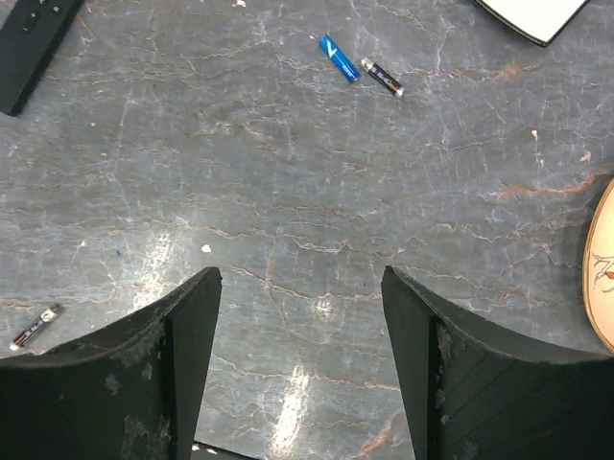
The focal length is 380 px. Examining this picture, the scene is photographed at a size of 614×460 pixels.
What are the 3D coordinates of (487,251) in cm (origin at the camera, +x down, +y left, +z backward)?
(1.7, -15.1, -30.9)

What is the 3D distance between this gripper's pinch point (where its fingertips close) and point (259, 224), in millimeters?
159

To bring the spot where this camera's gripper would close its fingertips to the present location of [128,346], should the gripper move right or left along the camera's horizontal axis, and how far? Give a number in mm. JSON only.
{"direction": "left", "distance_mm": 34}

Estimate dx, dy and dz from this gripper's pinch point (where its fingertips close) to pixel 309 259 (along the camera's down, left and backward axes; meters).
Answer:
(0.005, -0.006, -0.155)

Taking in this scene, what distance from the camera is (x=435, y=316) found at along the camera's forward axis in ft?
0.311

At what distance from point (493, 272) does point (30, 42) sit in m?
0.412

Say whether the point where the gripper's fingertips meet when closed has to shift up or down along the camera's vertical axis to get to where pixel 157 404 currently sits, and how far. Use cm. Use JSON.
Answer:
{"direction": "down", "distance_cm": 2.2}

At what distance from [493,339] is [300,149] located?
247 mm

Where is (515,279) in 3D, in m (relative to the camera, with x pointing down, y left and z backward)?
(0.041, -0.175, -0.309)

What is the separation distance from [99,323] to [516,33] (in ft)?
1.376

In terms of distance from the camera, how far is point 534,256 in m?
0.310

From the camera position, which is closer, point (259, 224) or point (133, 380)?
point (133, 380)

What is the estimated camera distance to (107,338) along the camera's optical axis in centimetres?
8.2

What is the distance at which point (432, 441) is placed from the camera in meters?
0.094

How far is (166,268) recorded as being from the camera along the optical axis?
0.985ft

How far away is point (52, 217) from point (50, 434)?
0.297 meters

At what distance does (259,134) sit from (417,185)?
0.136 metres

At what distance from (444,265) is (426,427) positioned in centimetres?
22.5

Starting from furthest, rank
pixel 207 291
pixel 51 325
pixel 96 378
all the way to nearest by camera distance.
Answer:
pixel 51 325 > pixel 207 291 > pixel 96 378

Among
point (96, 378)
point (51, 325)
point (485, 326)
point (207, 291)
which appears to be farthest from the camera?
point (51, 325)

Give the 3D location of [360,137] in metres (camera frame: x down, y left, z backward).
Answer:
(-0.076, -0.045, -0.307)

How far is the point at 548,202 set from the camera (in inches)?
12.24

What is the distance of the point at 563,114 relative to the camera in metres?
0.312

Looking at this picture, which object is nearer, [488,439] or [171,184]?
[488,439]

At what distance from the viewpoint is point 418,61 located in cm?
30.9

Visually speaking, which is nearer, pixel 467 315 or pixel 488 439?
pixel 488 439

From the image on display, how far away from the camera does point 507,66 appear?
31.2 centimetres
